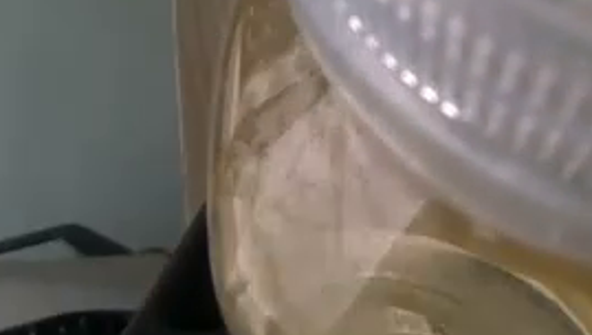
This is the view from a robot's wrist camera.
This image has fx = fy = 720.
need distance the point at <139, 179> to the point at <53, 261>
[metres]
0.19
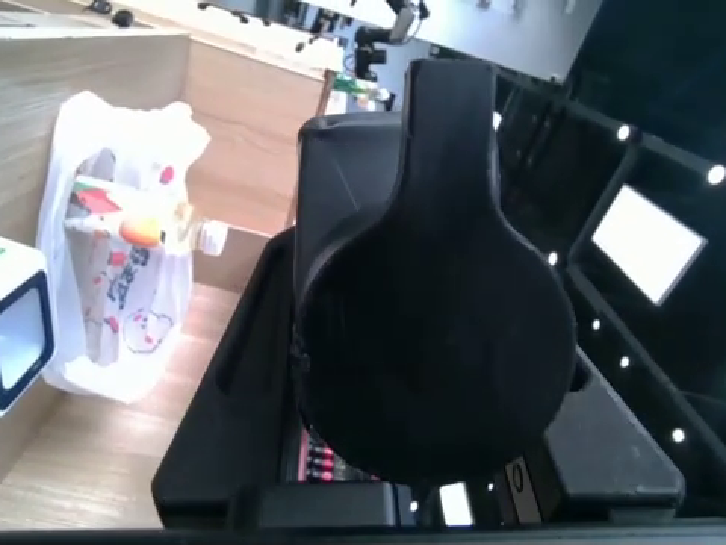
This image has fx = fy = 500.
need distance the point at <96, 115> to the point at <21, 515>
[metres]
0.43
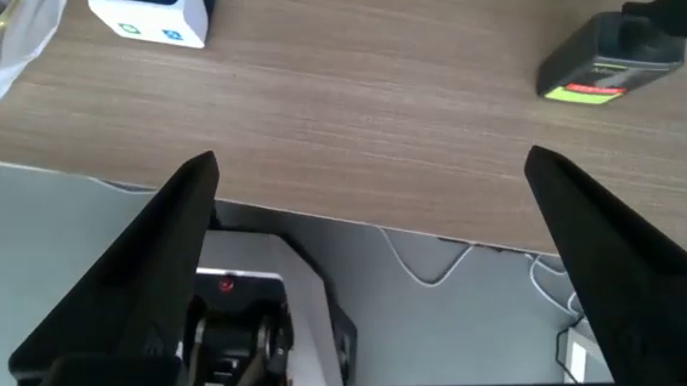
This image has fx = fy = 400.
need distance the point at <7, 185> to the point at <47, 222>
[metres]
0.17
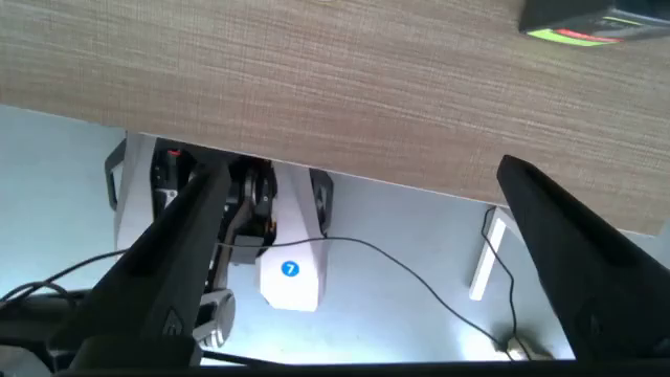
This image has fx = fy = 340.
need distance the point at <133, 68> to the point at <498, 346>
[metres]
1.35
